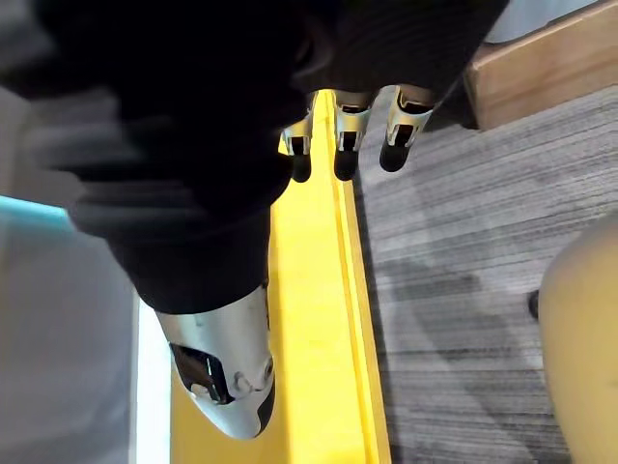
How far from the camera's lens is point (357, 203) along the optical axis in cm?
73.7

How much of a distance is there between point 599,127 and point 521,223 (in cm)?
20.6

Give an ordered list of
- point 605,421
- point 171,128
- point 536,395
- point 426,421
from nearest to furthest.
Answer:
point 171,128
point 605,421
point 536,395
point 426,421

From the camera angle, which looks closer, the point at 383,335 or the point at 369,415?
the point at 369,415

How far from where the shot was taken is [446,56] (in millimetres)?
69

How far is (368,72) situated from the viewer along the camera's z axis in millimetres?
70

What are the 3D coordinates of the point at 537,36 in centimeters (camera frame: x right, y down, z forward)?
(31.5, -27.5, 38.6)

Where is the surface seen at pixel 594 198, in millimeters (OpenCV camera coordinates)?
(498, -73, 492)

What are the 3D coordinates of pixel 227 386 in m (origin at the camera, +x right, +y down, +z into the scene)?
(-0.019, 0.036, 0.073)

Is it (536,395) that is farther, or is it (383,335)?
(383,335)

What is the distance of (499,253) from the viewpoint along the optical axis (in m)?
0.55

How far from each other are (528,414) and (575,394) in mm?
487

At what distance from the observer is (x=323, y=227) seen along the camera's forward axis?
0.54 metres

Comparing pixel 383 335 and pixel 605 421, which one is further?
pixel 383 335

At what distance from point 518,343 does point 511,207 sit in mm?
250

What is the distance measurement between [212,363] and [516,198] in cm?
65.7

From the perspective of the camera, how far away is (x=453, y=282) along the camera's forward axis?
0.59 metres

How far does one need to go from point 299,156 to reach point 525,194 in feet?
1.90

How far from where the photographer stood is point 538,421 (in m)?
0.48

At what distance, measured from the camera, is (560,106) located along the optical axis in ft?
1.76

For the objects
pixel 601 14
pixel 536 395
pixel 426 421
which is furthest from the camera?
pixel 426 421

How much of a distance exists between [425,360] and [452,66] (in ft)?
2.05

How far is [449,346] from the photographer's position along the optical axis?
1.869ft
